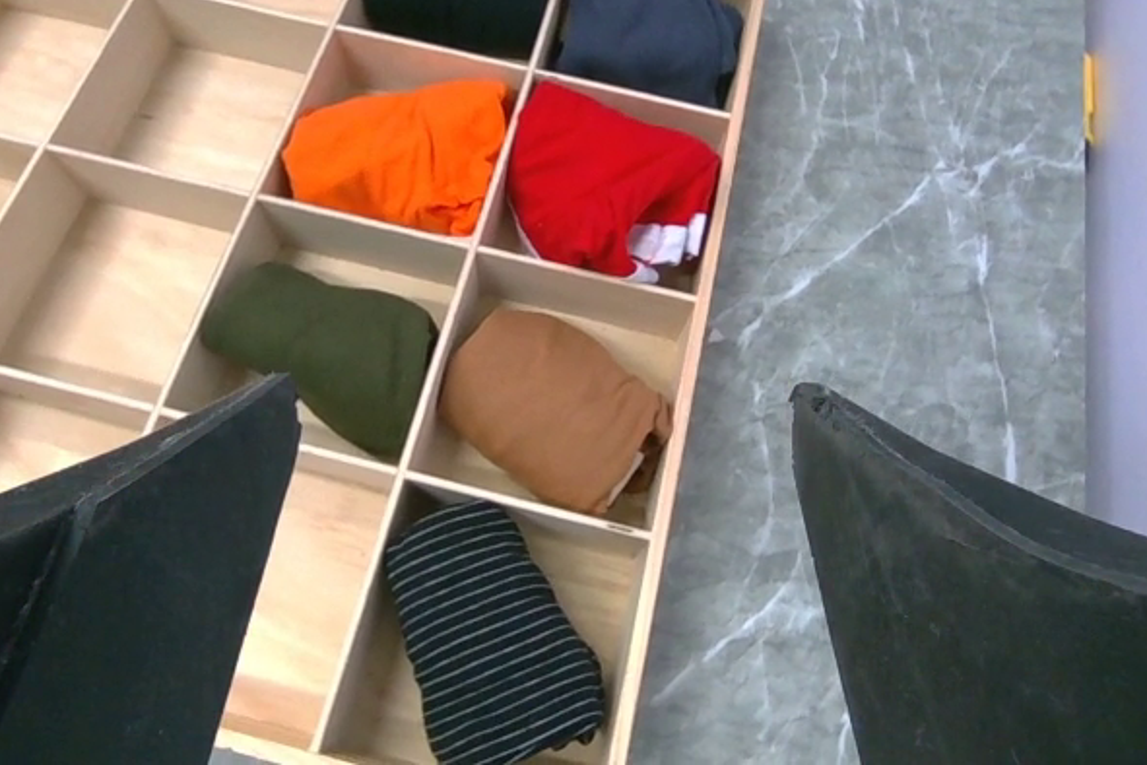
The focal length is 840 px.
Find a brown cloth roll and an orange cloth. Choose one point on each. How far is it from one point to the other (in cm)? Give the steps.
Brown cloth roll: at (552, 410), depth ≈ 37.0 cm
Orange cloth: at (393, 154), depth ≈ 41.6 cm
Offset in the image plane ≈ 14.4 cm
Depth offset = 41.6 - 37.0 = 4.6 cm
Total distance = √(offset in the image plane² + depth offset²) = √(14.4² + 4.6²) = 15.1 cm
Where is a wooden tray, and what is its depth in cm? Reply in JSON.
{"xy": [20, 200], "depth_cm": 39.8}
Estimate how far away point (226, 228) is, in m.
0.442
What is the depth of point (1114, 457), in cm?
43.5
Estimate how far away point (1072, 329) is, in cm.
45.3
